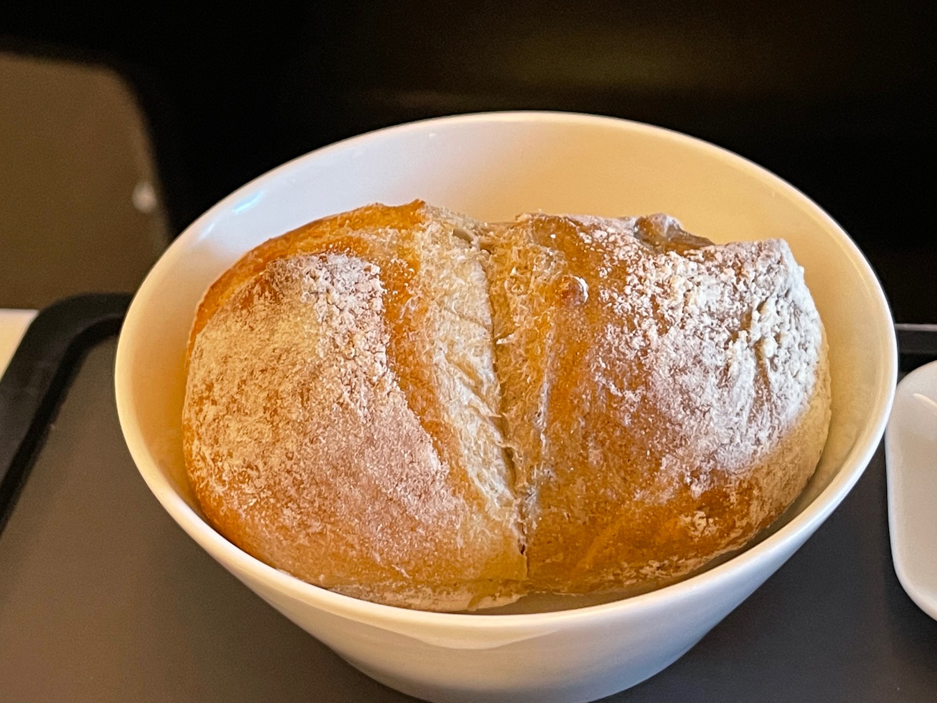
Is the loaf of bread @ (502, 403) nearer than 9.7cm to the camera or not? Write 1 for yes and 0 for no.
0
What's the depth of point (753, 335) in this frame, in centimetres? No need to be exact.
23cm
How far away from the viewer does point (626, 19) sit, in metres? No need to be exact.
0.30m
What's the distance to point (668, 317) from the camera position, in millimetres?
231mm
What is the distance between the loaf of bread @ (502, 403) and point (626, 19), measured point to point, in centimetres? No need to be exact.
11cm
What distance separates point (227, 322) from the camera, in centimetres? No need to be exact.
25cm
